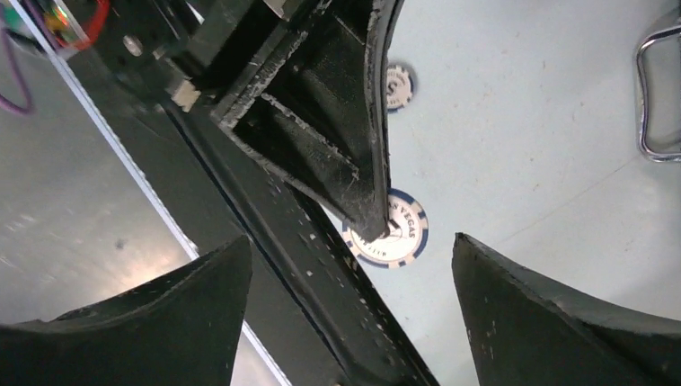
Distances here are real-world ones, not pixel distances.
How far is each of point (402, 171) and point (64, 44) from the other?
350 mm

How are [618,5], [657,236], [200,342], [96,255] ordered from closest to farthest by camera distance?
[200,342], [618,5], [657,236], [96,255]

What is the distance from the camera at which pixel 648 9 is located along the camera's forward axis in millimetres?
323

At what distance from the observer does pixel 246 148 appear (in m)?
0.158

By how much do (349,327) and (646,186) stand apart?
315 millimetres

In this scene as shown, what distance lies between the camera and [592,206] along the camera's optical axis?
356mm

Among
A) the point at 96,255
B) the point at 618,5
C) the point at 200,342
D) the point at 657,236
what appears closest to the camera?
the point at 200,342

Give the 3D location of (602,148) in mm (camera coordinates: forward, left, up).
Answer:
(346, -241, 41)

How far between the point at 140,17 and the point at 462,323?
1.408ft

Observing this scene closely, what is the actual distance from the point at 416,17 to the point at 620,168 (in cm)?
23.4

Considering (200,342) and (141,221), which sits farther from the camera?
(141,221)

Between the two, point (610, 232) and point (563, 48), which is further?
point (610, 232)

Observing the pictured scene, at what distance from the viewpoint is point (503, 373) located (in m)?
0.096

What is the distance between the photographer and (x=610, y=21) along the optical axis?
32.7cm

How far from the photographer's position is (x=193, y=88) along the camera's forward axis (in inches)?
5.28

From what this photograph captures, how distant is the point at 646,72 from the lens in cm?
33.0

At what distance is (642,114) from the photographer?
0.330 meters

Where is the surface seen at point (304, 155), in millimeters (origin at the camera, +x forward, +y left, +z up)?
(165, 15, 16)

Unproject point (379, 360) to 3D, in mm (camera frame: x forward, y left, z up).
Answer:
(404, -41, -176)

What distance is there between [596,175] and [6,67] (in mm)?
582

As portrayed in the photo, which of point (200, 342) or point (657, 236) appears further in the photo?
point (657, 236)

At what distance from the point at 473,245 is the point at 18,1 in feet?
1.568

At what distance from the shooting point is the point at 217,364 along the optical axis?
0.358ft
